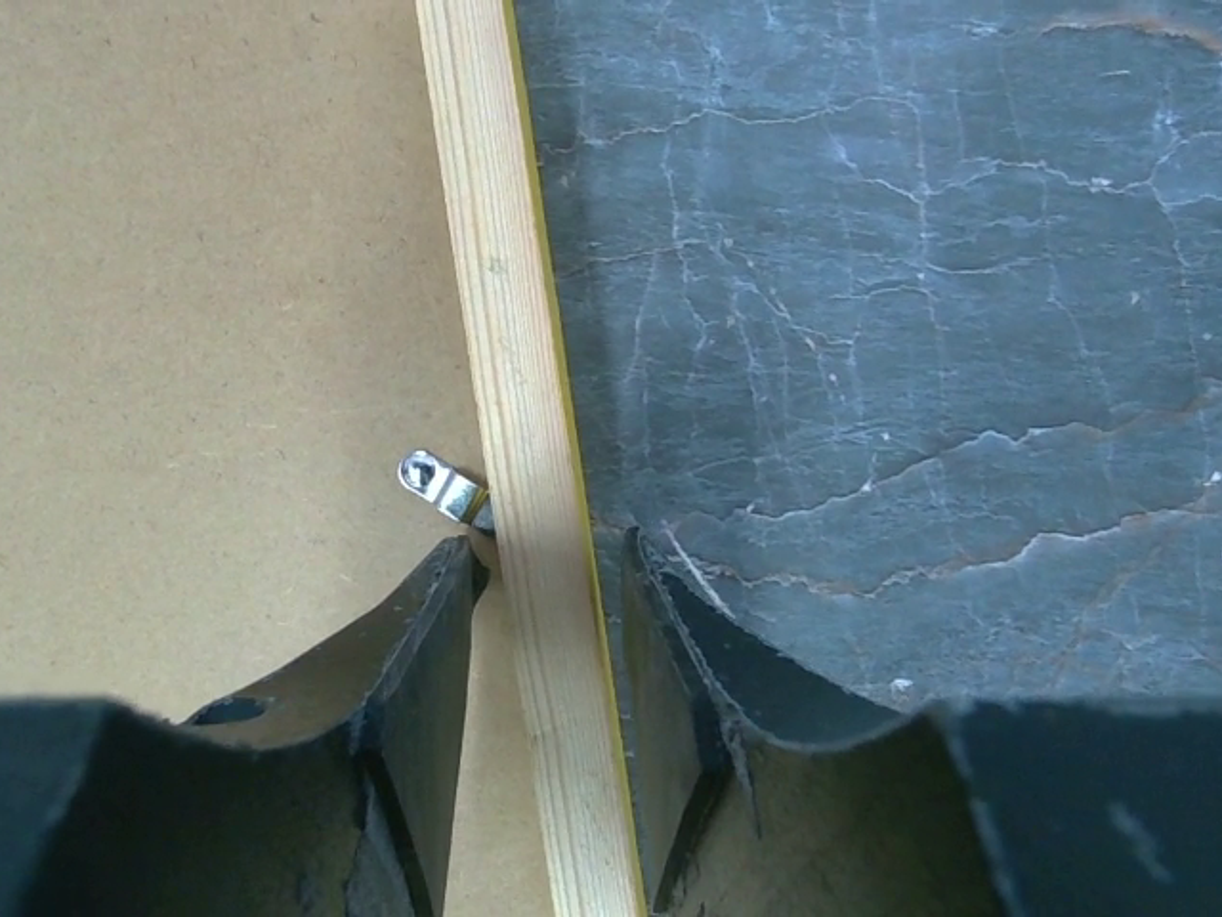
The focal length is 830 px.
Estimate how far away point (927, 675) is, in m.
0.159
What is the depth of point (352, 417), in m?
0.161
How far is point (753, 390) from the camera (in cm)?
15.8
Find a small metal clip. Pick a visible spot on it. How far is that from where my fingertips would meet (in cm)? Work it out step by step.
Where the fingertips would meet: pixel (546, 554), depth ≈ 15.0 cm
Small metal clip: pixel (426, 476), depth ≈ 16.0 cm
Forward = object depth - fingertip depth = 16.0 - 15.0 = 1.0 cm
Right of the fingertips ≈ -2.3 cm
Down from the fingertips ≈ -1.4 cm
Total distance = √(forward² + right² + down²) = √(1.0² + (-2.3)² + (-1.4)²) = 2.9 cm
